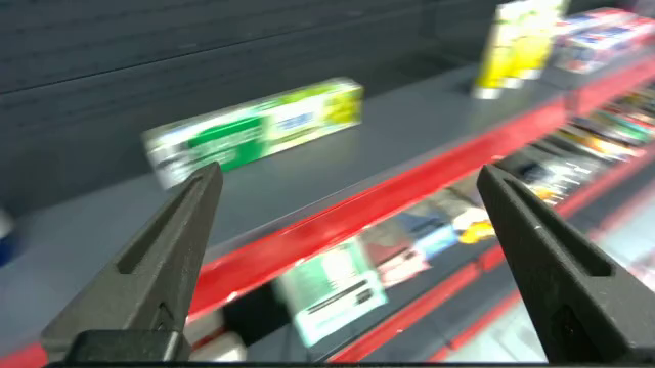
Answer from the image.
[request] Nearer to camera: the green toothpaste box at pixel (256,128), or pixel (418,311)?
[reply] The nearer one is the green toothpaste box at pixel (256,128).
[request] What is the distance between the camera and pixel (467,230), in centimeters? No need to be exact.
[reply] Maybe 82 centimeters.
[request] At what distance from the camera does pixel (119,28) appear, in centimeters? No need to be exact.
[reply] About 42 centimeters.
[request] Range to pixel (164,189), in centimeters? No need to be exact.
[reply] Its depth is about 35 centimeters.
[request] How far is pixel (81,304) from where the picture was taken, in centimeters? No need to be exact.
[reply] Its depth is about 7 centimeters.
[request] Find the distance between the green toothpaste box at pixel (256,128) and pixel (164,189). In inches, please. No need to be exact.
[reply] About 5 inches, straight-line.
